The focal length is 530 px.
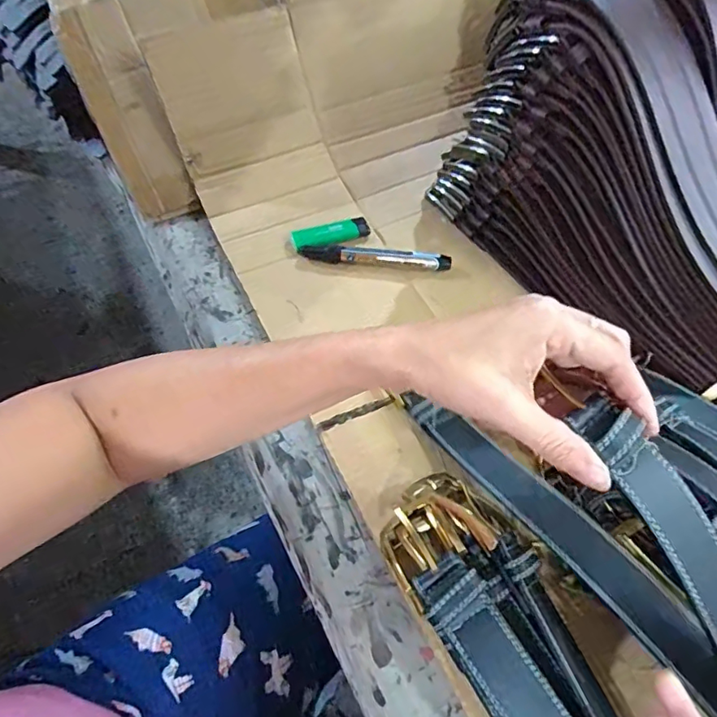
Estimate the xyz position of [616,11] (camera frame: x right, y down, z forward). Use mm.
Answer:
(197, -265, 408)

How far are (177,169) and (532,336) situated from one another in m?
0.44

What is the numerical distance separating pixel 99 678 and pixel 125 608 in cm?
6.6

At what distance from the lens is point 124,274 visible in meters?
1.60

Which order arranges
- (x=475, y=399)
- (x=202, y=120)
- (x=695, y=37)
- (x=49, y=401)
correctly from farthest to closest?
(x=202, y=120), (x=695, y=37), (x=49, y=401), (x=475, y=399)

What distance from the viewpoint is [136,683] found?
0.40 metres

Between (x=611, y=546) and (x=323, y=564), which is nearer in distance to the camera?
(x=611, y=546)

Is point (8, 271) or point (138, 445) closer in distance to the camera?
point (138, 445)

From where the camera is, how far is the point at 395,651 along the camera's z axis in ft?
1.12

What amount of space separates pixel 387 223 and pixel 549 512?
33.9cm

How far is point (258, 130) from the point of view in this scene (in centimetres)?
57.1

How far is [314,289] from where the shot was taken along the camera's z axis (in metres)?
0.51

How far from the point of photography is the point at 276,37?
21.51 inches

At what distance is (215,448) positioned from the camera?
0.34 meters

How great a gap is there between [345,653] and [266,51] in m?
0.55

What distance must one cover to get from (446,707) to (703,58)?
0.52m

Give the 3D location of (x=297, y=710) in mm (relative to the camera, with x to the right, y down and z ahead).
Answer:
(-51, 292, 442)

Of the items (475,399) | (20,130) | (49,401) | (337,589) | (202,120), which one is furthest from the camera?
(20,130)

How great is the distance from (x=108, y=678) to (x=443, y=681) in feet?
0.83

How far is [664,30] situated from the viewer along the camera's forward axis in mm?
423

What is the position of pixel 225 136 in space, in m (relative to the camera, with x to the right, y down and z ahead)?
(-0.139, -0.233, 0.559)

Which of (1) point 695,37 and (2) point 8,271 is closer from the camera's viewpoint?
(1) point 695,37

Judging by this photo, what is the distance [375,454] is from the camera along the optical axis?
1.369ft
